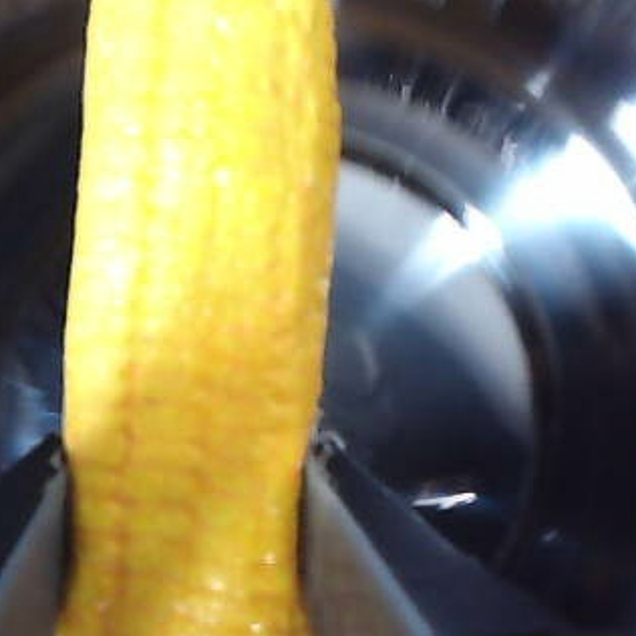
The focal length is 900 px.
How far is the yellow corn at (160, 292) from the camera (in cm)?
12.0
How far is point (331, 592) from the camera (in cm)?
11.2
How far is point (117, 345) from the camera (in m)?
0.115
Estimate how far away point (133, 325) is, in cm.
11.4
